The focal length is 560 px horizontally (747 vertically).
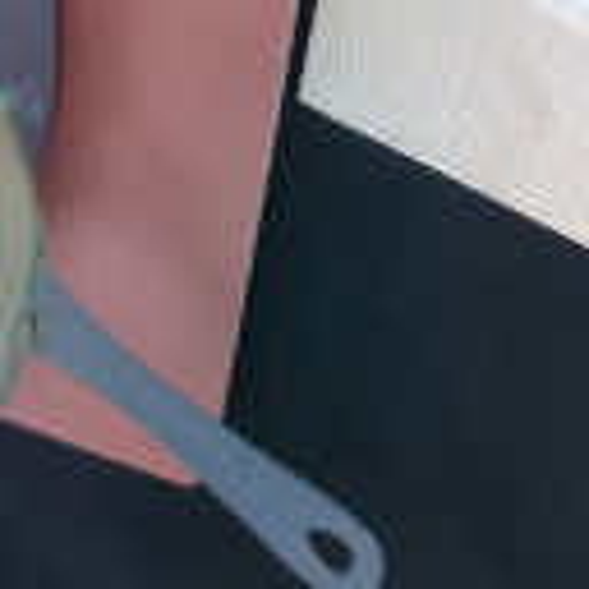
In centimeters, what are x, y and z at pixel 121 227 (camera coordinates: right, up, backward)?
(-4.8, 1.5, -15.7)

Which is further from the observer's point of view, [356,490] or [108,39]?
[356,490]

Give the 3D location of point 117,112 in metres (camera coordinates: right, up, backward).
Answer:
(-0.046, 0.037, -0.148)

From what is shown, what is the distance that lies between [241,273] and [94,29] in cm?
6.0

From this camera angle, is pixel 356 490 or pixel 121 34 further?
pixel 356 490

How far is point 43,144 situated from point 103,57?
0.023 meters

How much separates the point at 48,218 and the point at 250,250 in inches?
2.19

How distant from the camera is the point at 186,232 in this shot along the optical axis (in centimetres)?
15.8

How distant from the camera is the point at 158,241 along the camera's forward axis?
0.520 ft

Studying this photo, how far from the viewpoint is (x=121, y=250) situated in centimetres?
15.9

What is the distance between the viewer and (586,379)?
21.0cm

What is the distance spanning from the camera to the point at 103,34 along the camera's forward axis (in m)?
0.142

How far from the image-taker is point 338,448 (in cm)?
21.2

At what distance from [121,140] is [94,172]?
1.0 centimetres

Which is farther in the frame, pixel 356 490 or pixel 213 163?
pixel 356 490

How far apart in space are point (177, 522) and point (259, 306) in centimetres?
7.0

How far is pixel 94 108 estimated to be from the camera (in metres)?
0.147

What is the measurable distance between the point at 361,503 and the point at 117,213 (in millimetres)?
125

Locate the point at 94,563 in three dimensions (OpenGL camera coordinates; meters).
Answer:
(-0.075, -0.074, -0.212)

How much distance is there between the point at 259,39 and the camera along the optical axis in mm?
143

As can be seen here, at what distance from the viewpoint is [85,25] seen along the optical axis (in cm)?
14.1
